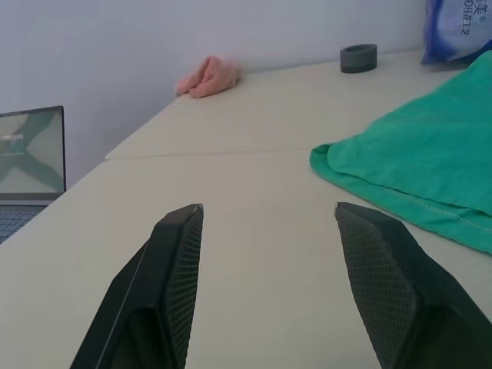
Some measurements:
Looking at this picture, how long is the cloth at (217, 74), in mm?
149 mm
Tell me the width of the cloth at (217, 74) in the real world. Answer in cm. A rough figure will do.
7 cm
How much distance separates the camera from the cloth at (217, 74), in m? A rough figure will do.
0.60 m
